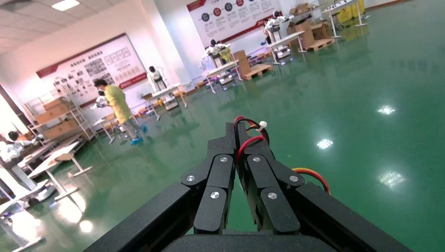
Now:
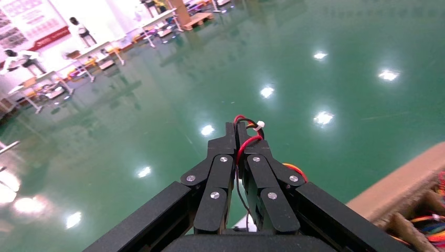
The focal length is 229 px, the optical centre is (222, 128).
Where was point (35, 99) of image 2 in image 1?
[110, 131]
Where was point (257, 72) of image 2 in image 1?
[314, 124]
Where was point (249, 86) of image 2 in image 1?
[306, 139]
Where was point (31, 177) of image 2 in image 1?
[95, 201]
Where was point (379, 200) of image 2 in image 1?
out of view
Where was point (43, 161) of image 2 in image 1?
[108, 188]
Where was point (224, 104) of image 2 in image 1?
[279, 154]
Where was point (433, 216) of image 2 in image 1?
out of view
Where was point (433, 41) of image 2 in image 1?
out of view
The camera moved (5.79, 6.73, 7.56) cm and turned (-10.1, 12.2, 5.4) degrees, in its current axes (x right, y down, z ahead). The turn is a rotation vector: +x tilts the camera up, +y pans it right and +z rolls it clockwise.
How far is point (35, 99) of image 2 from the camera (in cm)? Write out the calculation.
Same point in image 1: (110, 131)
Lens distortion: small
Corrected for the turn = (110, 131) rotated by (10.1, -12.2, -5.4) degrees = (39, 102)
Disparity in x = 39 - 35 = 4 px, too small to triangulate
Depth ≈ 572.5 cm
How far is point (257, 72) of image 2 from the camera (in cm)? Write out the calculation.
Same point in image 1: (314, 124)
Lens distortion: small
Corrected for the turn = (314, 124) rotated by (10.1, -12.2, -5.4) degrees = (260, 78)
Disparity in y = 78 - 72 = 6 px, too small to triangulate
Depth ≈ 282.9 cm
